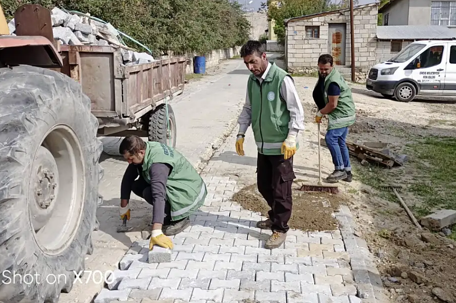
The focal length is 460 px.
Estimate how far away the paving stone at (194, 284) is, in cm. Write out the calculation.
Edges: (180, 283), (209, 283)
Real size ~ 21.9 cm
Apparent size = 209 - 180 = 29 px
Distance from the camera = focal length * real size / apparent size = 460 * 21.9 / 29 = 347.4 cm
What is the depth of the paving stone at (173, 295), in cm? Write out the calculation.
Edges: (161, 292), (191, 295)
Real size ~ 22.0 cm
Apparent size = sqrt((191 - 161)**2 + (295 - 292)**2) = 30 px
Distance from the camera = focal length * real size / apparent size = 460 * 22.0 / 30 = 337.3 cm
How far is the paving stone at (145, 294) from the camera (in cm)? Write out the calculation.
Edges: (129, 294), (160, 294)
Real size ~ 22.2 cm
Apparent size = 160 - 129 = 31 px
Distance from the camera = focal length * real size / apparent size = 460 * 22.2 / 31 = 329.4 cm
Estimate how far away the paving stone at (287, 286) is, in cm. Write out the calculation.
Edges: (270, 285), (300, 286)
Real size ~ 22.8 cm
Apparent size = sqrt((300 - 270)**2 + (286 - 285)**2) = 30 px
Distance from the camera = focal length * real size / apparent size = 460 * 22.8 / 30 = 349.6 cm
